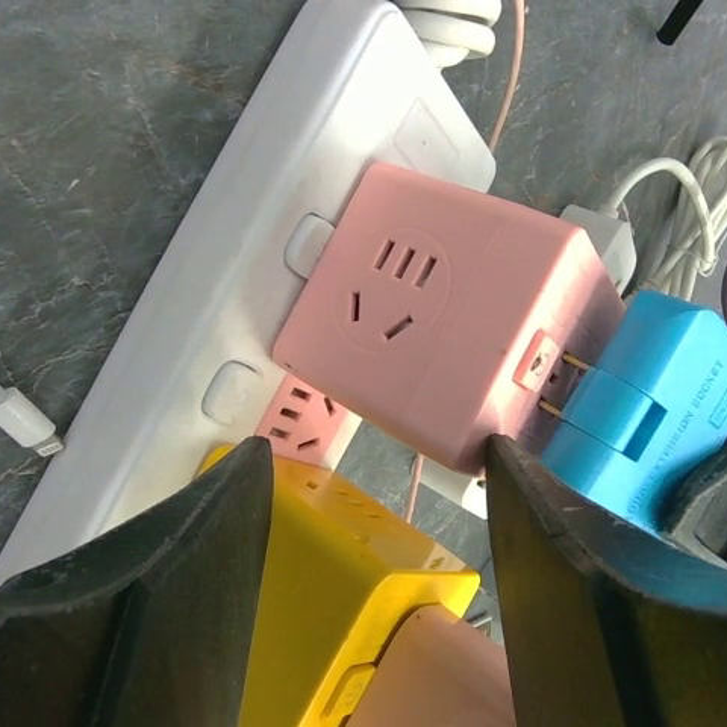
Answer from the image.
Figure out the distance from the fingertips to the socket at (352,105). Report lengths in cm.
approx. 8.1 centimetres
